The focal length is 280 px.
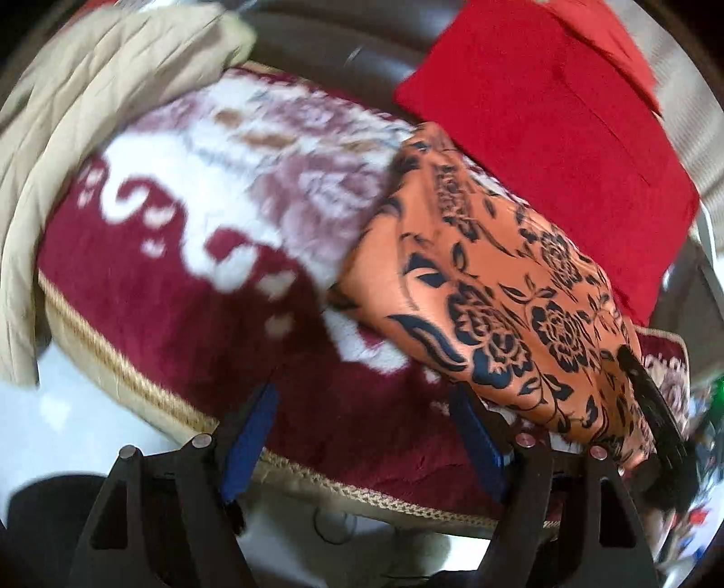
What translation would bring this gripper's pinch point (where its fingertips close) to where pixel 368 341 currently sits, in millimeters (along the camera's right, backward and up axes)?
(5, -26, 17)

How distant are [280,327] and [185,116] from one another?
271 mm

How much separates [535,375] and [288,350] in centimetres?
15.0

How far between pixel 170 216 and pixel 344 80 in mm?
418

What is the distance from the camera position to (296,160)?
0.210m

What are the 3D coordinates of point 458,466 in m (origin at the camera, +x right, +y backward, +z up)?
(0.061, -0.145, -0.097)

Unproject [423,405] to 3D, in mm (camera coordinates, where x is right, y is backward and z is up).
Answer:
(37, -154, -56)

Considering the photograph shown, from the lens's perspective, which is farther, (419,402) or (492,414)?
(419,402)

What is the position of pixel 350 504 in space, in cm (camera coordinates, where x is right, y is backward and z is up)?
(-0.5, -12.5, -10.7)

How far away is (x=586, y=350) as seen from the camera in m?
0.188

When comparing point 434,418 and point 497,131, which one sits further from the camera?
point 497,131

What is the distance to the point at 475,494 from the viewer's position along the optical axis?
14.2 centimetres

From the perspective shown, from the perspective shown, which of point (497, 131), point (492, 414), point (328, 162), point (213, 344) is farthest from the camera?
point (497, 131)

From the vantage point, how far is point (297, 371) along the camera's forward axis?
13.8 centimetres

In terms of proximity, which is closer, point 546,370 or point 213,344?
point 213,344

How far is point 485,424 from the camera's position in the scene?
79 millimetres

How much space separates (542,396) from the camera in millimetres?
141

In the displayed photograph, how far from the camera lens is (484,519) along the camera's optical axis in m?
0.135

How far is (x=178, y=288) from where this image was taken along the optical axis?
0.134 metres

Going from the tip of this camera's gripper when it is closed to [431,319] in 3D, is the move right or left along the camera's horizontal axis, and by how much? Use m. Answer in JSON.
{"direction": "right", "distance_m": 0.034}

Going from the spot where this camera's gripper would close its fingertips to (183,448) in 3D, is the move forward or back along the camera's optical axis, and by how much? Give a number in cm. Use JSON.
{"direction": "back", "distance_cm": 6.7}

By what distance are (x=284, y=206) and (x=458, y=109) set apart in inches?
16.07

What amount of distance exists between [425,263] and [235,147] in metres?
0.196

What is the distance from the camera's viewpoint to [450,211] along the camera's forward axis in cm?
20.4

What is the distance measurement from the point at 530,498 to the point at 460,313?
0.335ft

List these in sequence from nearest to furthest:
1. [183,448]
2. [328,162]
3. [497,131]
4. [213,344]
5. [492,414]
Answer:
1. [183,448]
2. [492,414]
3. [213,344]
4. [328,162]
5. [497,131]

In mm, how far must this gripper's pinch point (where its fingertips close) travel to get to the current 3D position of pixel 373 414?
26
